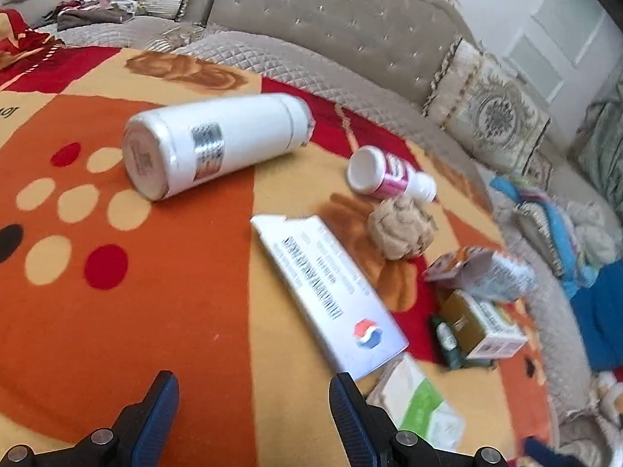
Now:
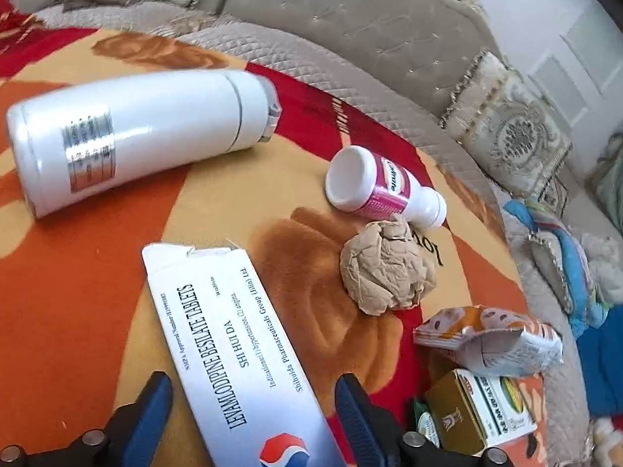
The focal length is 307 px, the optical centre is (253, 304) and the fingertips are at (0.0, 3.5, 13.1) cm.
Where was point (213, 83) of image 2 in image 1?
[273, 105]
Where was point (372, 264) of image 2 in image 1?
[391, 225]
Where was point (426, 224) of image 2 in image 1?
[421, 200]
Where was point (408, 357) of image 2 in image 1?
[422, 290]
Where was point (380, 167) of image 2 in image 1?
[387, 160]
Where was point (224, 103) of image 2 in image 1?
[282, 120]
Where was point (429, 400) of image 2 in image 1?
[442, 315]
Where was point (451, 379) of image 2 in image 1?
[455, 298]
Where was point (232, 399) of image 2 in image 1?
[332, 301]
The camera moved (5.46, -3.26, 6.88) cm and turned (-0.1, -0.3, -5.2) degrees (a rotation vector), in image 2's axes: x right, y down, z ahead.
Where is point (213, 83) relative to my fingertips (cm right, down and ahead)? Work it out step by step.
In image 1: (273, 105)
Lens distortion: too large to triangulate
Depth ≈ 14.2 cm
Right of the camera ≈ -2.3 cm
Down from the camera ≈ -12.8 cm
From the fingertips = (right, down, depth) - fingertips = (-2.3, -12.8, 14.2) - (0.0, 3.5, 13.1) = (-2.3, -16.3, 1.1) cm
Between the fingers? no
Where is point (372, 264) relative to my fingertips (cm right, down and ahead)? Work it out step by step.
In image 1: (391, 225)
Lens distortion: too large to triangulate
Depth ≈ 15.9 cm
Right of the camera ≈ 6.6 cm
Down from the camera ≈ -2.2 cm
From the fingertips = (right, down, depth) - fingertips = (6.6, -2.2, 15.9) - (0.0, 3.5, 13.1) = (6.6, -5.7, 2.8) cm
Between the fingers? no
